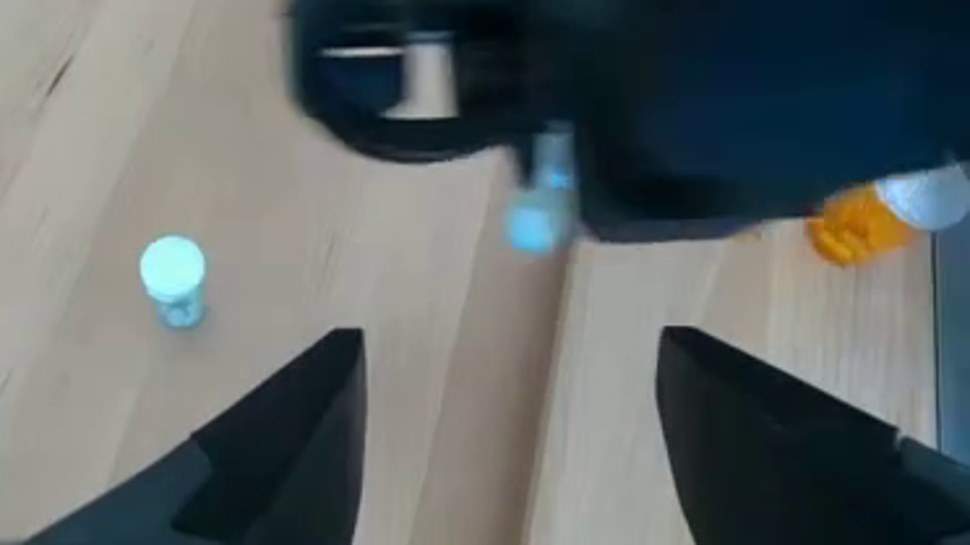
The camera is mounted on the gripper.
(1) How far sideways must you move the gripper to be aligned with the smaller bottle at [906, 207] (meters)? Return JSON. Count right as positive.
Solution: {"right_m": 0.210}
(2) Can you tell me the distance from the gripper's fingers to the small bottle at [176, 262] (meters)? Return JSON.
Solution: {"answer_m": 0.276}
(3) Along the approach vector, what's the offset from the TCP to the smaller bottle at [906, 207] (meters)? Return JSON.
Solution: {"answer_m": 0.267}
